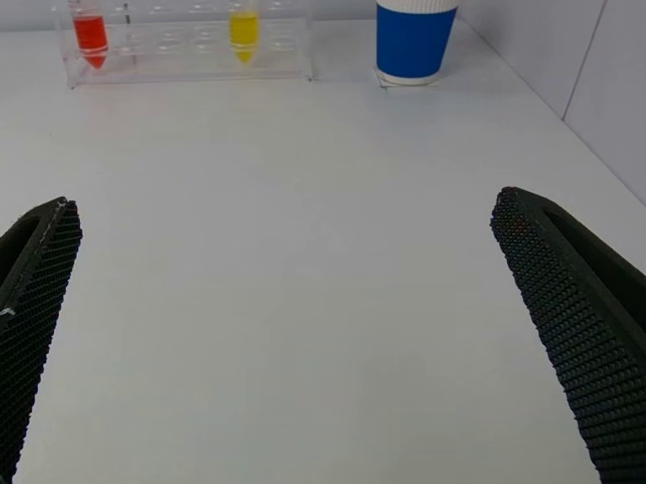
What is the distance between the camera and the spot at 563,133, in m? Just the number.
0.461
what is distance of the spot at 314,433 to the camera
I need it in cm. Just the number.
24.0
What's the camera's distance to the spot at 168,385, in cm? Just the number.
25.2
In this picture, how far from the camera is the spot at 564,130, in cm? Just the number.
46.3
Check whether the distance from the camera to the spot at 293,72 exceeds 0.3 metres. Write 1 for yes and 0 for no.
1
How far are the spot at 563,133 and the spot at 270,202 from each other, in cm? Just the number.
24.8
